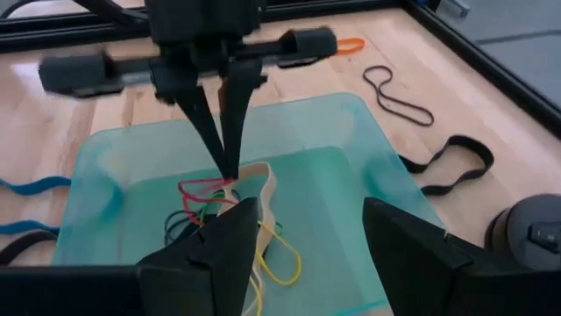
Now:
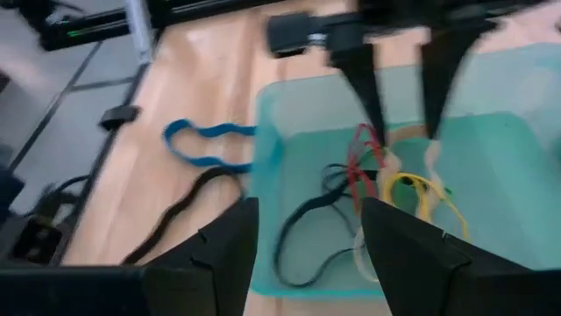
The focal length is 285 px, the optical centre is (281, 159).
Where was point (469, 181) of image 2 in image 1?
[302, 212]
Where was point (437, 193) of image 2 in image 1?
[269, 231]
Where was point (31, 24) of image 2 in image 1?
out of view
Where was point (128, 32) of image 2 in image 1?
out of view
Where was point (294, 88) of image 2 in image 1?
[126, 134]
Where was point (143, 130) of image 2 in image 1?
out of view
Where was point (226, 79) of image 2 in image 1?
[60, 122]
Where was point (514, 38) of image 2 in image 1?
[332, 83]
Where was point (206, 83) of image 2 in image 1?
[32, 128]
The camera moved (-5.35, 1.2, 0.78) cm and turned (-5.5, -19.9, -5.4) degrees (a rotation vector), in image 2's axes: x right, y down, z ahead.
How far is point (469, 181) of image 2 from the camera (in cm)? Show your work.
In image 1: (302, 212)
Lens distortion: small
Corrected for the turn = (302, 212) rotated by (5.5, 19.9, 5.4) degrees = (403, 194)
Parallax in x = 403 − 469 = -66 px
Pixels from centre = 403 − 281 = 122 px
Depth = (focal length × move right − pixels from centre × move ahead) / parallax = (285 × (-5.35) − 122 × 0.78) / (-66) = (-1524.75 − 95.16) / (-66) = -1619.91 / (-66) = 24.5 cm
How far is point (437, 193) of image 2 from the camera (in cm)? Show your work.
In image 1: (269, 231)
Lens distortion: small
Corrected for the turn = (269, 231) rotated by (5.5, 19.9, 5.4) degrees = (364, 208)
Parallax in x = 364 − 437 = -73 px
Pixels from centre = 364 − 281 = 83 px
Depth = (focal length × move right − pixels from centre × move ahead) / parallax = (285 × (-5.35) − 83 × 0.78) / (-73) = (-1524.75 − 64.74) / (-73) = -1589.49 / (-73) = 21.8 cm
